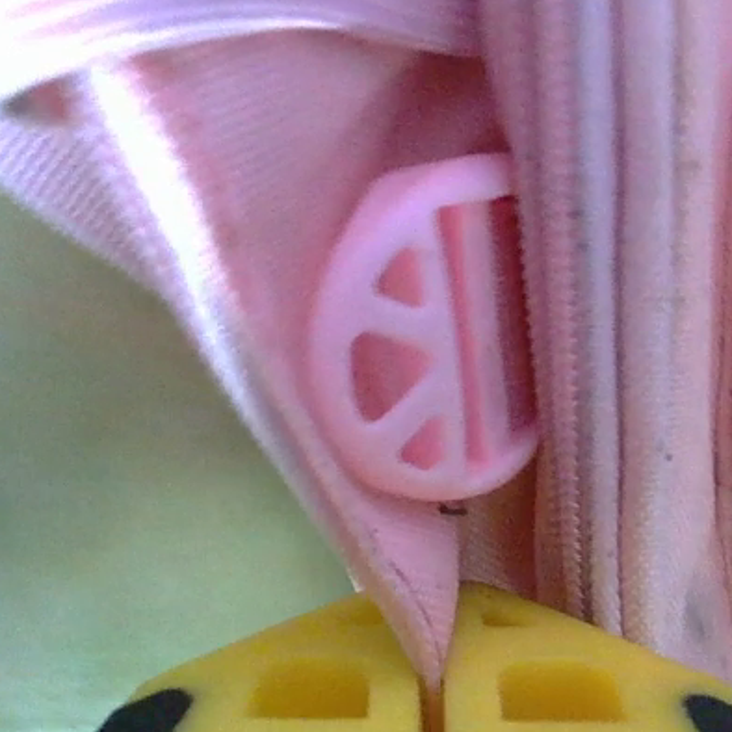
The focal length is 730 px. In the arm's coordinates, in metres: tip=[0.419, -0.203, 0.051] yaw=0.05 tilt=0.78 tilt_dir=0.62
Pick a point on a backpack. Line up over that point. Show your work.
Backpack: pixel (667, 272)
Where the gripper would land: (300, 501)
Error right in the picture ≈ 0.003 m
Error up in the picture ≈ 0.040 m
Picture right, in the arm's axes = (cos(yaw), sin(yaw)) = (cos(0.05), sin(0.05)) = (0.999, 0.050)
Picture up, in the arm's axes = (-sin(yaw), cos(yaw)) = (-0.050, 0.999)
Move = error right · picture right + error up · picture up = 0.003 · (0.999, 0.050) + 0.040 · (-0.050, 0.999) = (0.001, 0.040) m
Target = tip + move = (0.419, -0.203) + (0.001, 0.040) = (0.420, -0.163) m
Length of the move = √(0.001² + 0.040²) = 0.040 m
Lined up already (within 0.02 m)? 0.040 ≥ 0.02, so no
